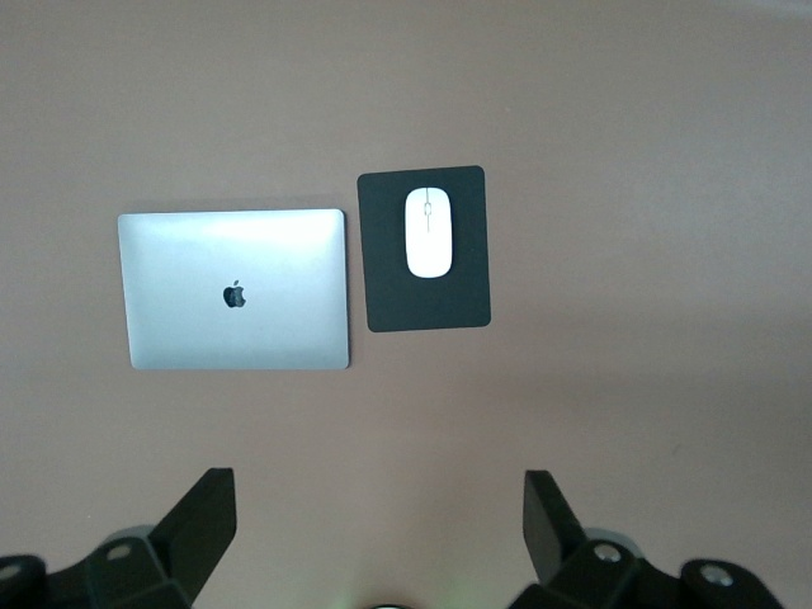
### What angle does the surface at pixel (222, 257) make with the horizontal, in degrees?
1

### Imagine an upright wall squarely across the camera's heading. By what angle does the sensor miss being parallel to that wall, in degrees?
83

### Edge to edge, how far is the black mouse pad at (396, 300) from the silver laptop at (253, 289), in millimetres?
21

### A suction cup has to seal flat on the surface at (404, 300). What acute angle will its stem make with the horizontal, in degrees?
89

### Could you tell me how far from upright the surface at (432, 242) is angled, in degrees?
85

